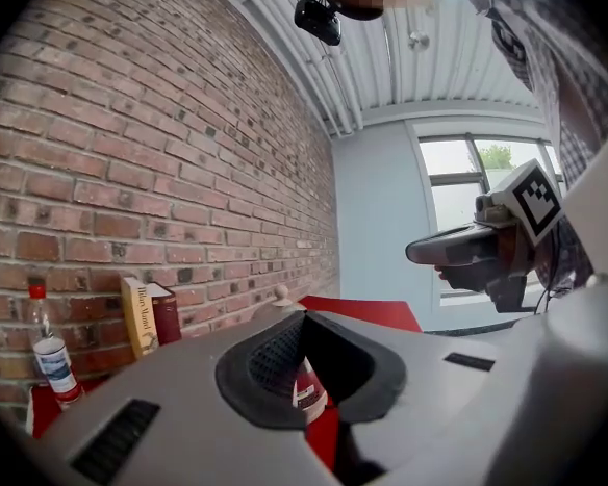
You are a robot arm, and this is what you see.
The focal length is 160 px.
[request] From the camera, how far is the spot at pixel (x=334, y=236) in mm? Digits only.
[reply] 1714
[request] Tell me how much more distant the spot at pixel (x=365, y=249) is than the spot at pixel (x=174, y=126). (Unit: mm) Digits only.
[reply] 1440
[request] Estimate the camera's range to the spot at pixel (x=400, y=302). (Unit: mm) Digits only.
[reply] 769
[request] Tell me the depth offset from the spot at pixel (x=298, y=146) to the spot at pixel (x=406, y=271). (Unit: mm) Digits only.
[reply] 540
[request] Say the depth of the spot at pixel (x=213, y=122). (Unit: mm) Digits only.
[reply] 420
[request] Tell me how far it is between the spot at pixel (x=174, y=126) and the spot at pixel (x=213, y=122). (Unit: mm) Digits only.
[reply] 159
